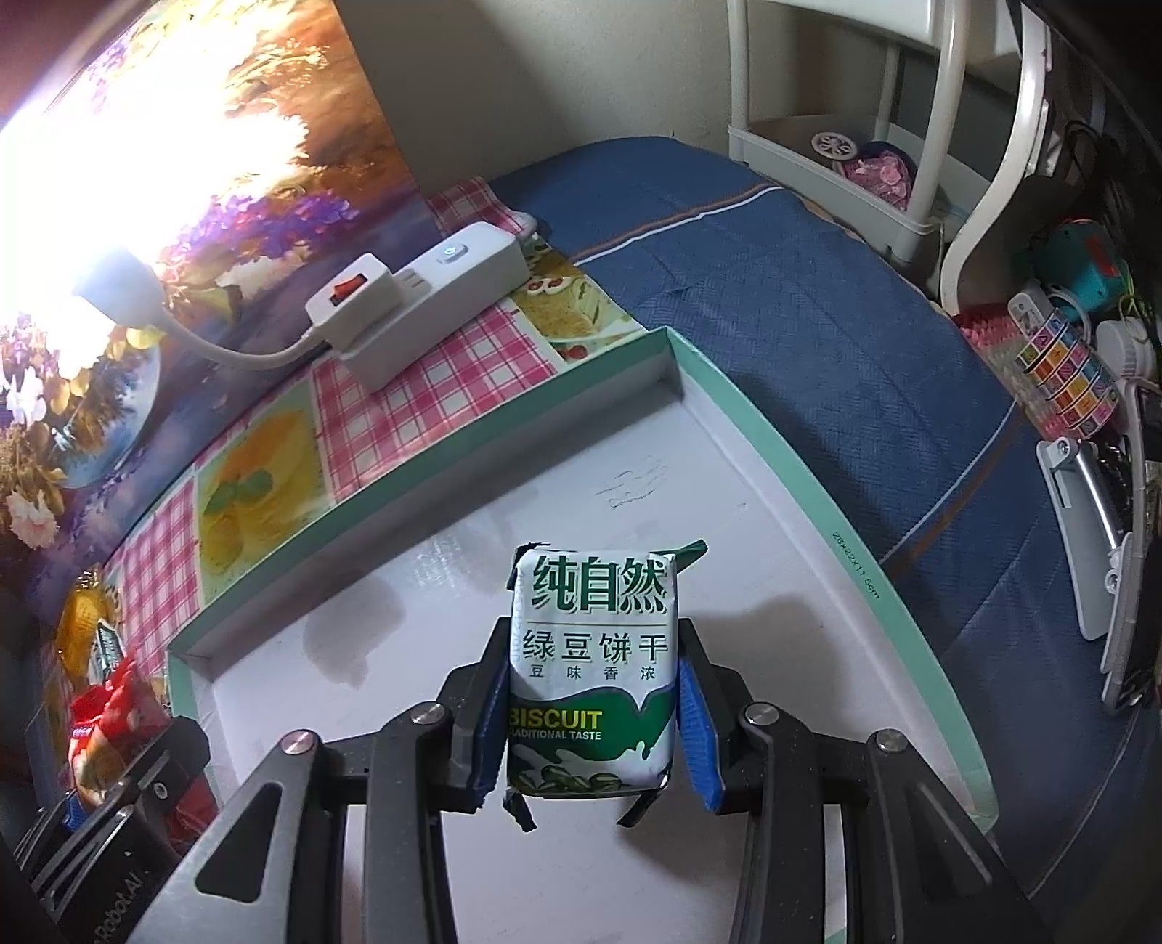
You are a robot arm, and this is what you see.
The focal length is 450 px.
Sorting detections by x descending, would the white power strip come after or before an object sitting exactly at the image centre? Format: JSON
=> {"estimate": "after"}
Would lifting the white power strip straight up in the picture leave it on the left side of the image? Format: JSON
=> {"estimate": "yes"}
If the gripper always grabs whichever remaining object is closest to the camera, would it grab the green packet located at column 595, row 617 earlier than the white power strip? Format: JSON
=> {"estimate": "yes"}
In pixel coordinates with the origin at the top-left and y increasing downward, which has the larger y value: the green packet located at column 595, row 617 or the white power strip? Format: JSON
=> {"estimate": "the green packet"}
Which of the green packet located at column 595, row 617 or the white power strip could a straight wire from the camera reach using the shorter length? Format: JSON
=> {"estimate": "the green packet"}
